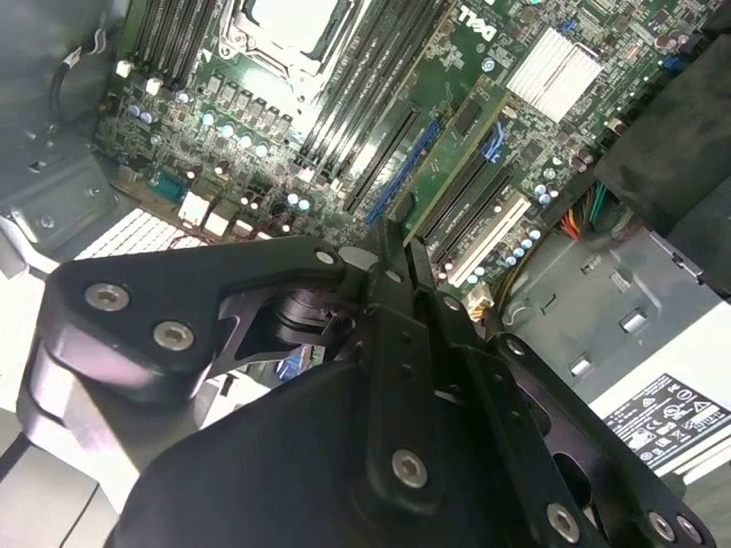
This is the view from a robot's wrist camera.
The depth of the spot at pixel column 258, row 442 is 67mm.
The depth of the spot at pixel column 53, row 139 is 273mm.
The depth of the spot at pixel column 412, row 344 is 95mm.
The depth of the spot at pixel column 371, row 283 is 120mm.
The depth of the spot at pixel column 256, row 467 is 64mm.
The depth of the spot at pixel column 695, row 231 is 211mm.
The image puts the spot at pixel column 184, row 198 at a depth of 340mm.
